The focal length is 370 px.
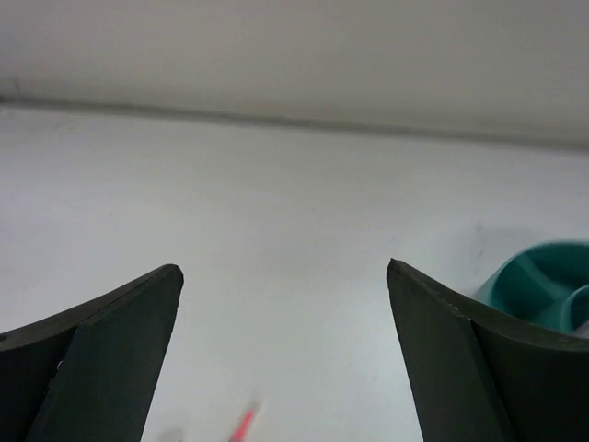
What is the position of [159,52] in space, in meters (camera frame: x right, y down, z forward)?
(-0.179, -0.224, 0.471)

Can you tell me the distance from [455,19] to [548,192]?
0.223 meters

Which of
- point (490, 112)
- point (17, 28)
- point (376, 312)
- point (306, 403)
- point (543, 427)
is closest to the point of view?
point (543, 427)

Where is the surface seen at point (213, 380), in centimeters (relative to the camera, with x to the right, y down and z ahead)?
(-8.5, 15.9, 36.7)

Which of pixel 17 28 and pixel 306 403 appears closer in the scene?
pixel 306 403

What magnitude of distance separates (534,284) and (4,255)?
0.603m

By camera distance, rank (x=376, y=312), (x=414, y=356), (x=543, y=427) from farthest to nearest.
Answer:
(x=376, y=312) → (x=414, y=356) → (x=543, y=427)

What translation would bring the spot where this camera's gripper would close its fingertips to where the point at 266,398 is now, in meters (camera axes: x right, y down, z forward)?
(-0.024, 0.151, 0.204)

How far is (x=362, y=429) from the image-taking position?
330 mm

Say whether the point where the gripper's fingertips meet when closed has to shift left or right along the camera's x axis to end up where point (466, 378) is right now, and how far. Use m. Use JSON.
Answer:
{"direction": "right", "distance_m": 0.043}

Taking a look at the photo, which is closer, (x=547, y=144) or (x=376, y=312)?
(x=376, y=312)

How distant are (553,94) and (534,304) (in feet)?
0.822

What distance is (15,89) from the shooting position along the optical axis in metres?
0.623

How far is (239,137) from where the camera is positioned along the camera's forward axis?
1.696ft

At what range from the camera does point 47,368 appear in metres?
0.070

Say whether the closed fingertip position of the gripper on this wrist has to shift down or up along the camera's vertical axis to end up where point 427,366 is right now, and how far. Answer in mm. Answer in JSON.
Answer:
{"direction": "down", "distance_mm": 22}

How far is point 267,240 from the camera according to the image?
433 mm

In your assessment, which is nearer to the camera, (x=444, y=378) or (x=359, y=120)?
(x=444, y=378)

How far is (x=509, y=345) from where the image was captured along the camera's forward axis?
0.212 feet

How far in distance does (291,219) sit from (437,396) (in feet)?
1.155

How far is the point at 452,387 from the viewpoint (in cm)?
8.8

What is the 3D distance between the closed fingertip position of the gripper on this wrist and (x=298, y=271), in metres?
0.264

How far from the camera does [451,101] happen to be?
1.427 feet

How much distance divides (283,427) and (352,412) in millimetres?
66

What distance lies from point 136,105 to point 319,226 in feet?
1.228

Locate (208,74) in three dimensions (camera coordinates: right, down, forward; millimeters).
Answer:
(-118, -201, 486)

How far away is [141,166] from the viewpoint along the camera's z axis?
0.515 m
